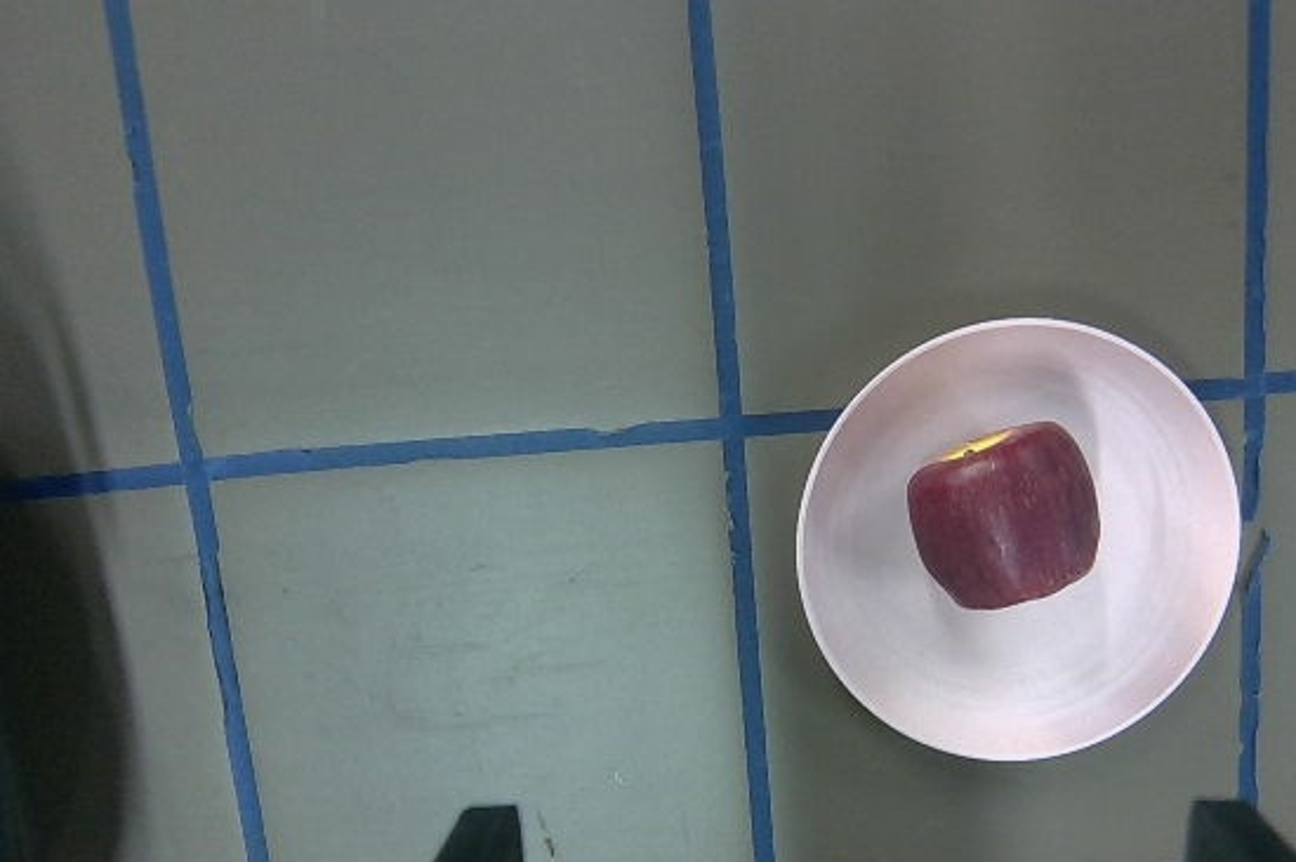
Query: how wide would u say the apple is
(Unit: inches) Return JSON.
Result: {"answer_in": 2.9}
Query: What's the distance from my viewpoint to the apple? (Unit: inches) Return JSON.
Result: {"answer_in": 16.7}
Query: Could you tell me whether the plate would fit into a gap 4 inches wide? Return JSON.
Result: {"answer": false}
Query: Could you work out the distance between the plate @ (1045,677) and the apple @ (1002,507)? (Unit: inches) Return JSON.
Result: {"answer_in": 5.0}
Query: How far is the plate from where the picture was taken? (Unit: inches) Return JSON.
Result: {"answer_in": 20.4}
